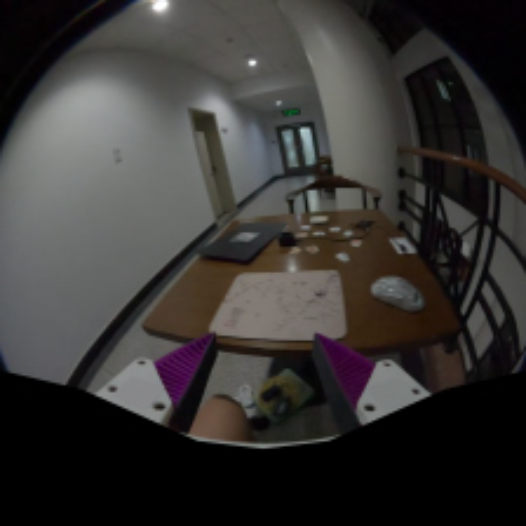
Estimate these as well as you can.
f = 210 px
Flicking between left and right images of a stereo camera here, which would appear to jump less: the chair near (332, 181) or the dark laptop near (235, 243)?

The chair.

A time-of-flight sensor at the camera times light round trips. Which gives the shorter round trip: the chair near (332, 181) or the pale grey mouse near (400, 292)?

The pale grey mouse.

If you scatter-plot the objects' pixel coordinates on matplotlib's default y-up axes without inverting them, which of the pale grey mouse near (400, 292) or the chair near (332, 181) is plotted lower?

The chair.

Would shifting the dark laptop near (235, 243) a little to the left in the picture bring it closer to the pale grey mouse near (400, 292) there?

No.

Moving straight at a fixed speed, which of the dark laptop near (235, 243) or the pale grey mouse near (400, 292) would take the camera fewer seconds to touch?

The pale grey mouse.

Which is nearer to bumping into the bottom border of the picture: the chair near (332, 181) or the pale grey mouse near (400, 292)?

The pale grey mouse.

